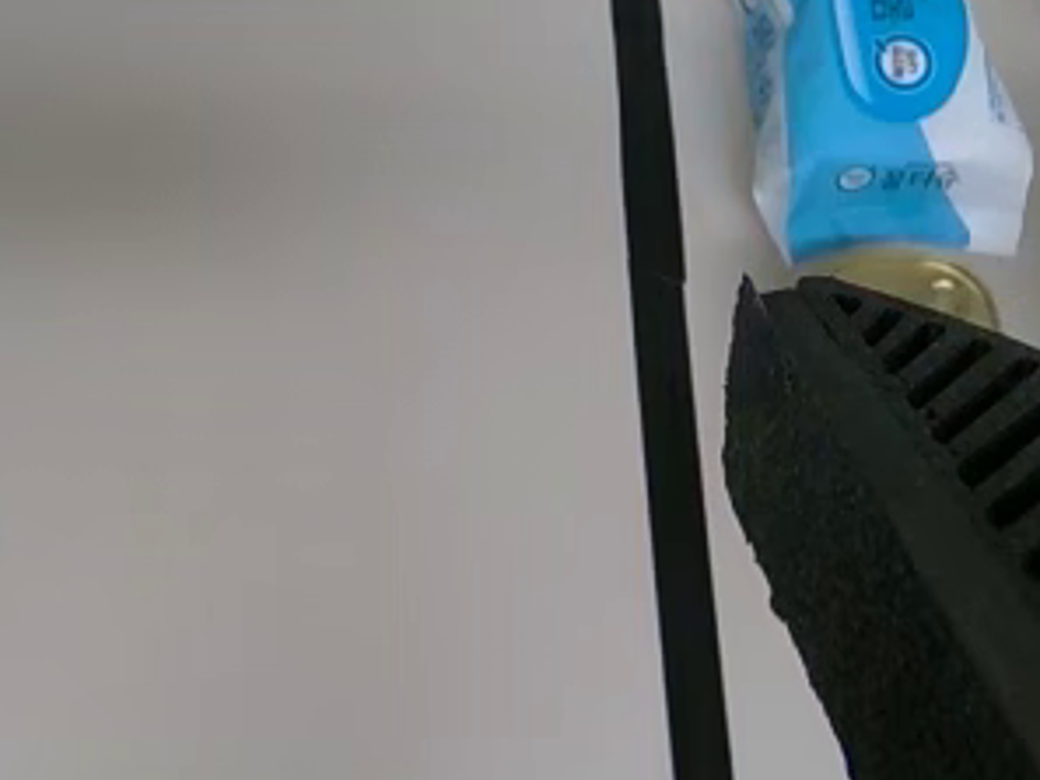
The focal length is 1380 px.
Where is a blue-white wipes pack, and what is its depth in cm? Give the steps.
Location: (894, 145)
Opposite edges: (746, 80), (982, 48)
Apparent span = √((982 − 746)² + (80 − 48)²) = 238 px
True span ≈ 7.7 cm
Depth = focal length × true span ÷ apparent span = 1380 × 7.7 ÷ 238 = 44.6 cm
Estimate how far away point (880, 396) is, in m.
0.095
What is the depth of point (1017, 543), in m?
0.080
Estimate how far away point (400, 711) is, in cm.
41.3
